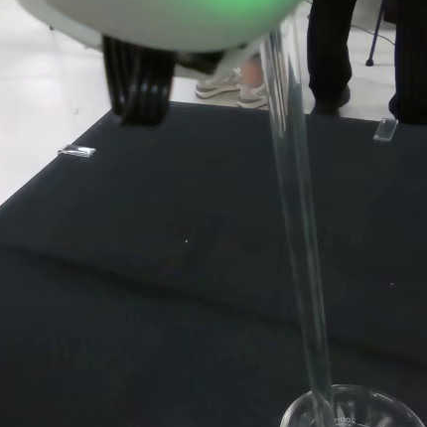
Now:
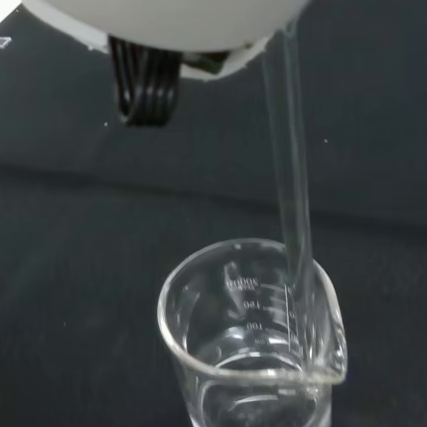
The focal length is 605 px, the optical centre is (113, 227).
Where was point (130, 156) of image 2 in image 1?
[209, 274]
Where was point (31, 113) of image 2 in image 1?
[115, 222]
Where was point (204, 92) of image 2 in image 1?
[276, 222]
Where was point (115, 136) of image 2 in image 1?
[194, 254]
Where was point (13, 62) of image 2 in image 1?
[97, 171]
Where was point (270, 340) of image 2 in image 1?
out of view
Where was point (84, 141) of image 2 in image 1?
[166, 255]
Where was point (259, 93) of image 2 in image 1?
[327, 230]
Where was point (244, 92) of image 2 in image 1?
[314, 227]
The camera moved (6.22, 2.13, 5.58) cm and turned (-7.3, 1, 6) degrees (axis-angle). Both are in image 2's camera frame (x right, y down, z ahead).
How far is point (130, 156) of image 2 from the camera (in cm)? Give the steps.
Match in image 1: (209, 274)
Lens distortion: small
Corrected for the turn = (209, 274) rotated by (7.3, -1, -6) degrees = (198, 187)
Parallax in x = 198 − 130 = 68 px
Pixels from centre = 198 − 113 = 85 px
Depth = (focal length × move right − pixels from centre × move ahead) ÷ parallax = (605 × 6.22 − 85 × 5.58) ÷ 68 = (3763.1 − 474.3) ÷ 68 = 3288.8 ÷ 68 = 48.4 cm
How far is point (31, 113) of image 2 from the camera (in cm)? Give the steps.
Match in image 1: (115, 222)
Lens distortion: small
Corrected for the turn = (115, 222) rotated by (7.3, -1, -6) degrees = (100, 145)
Parallax in x = 100 − 31 = 69 px
Pixels from centre = 100 − 113 = -13 px
Depth = (focal length × move right − pixels from centre × move ahead) ÷ parallax = (605 × 6.22 − (-13) × 5.58) ÷ 69 = (3763.1 − (-72.54)) ÷ 69 = 3835.64 ÷ 69 = 55.6 cm
